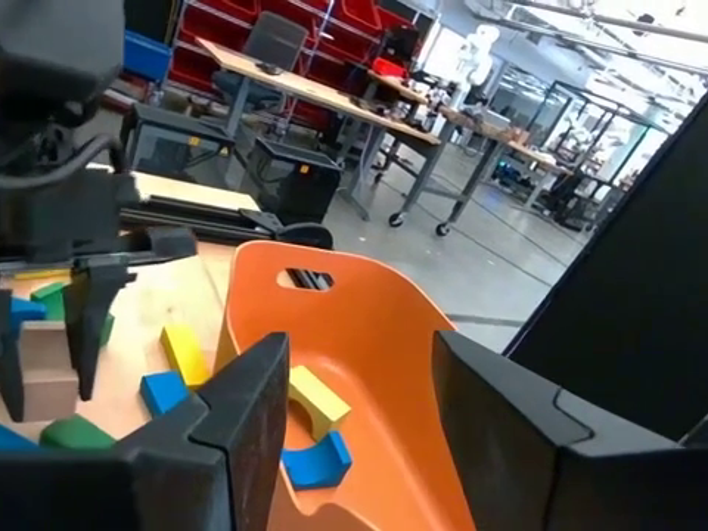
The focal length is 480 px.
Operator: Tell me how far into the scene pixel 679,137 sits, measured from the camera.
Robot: Around 1.25 meters.
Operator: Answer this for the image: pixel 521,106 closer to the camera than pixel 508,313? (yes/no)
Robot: No.
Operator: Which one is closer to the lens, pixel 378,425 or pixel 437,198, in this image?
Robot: Pixel 378,425.
